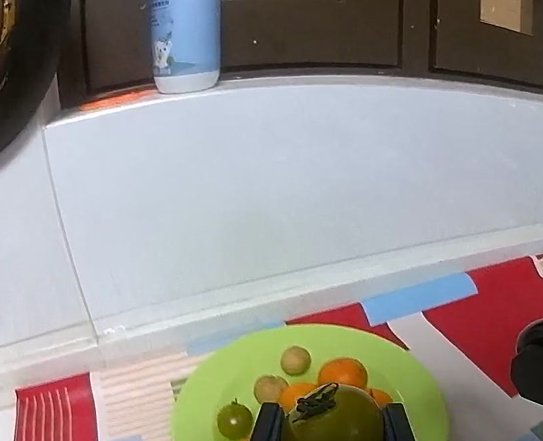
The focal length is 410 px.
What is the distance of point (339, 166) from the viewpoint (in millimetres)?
395

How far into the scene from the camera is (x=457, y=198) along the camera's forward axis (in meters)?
0.457

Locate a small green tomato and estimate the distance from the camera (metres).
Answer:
(234, 420), 0.282 metres

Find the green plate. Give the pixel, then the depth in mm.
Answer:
(424, 392), 300 mm

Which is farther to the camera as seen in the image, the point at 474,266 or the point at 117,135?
the point at 474,266

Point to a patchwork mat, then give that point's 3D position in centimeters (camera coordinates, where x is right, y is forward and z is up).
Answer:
(505,318), at (26.4, 40.5, -10.3)

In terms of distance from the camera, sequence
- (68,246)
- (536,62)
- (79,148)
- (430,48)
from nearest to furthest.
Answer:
(79,148)
(68,246)
(430,48)
(536,62)

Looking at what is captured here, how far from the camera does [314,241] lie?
41.6 centimetres

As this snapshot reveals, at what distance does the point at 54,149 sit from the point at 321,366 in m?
0.287

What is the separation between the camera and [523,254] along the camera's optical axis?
0.507 m

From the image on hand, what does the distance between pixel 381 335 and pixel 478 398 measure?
0.123 m

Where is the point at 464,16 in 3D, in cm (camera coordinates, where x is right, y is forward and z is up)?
(22.9, 44.4, 27.6)

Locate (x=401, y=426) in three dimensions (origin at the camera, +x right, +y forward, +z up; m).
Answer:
(0.034, 0.096, -0.055)

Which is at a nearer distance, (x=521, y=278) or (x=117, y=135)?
(x=117, y=135)

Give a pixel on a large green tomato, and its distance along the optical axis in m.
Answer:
(335, 433), 0.095 m

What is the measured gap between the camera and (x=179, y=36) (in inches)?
12.43

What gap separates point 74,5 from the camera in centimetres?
32.2

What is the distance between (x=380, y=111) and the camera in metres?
0.387

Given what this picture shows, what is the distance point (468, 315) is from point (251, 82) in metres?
0.337

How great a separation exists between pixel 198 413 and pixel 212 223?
0.545 ft

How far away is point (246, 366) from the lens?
35.5cm
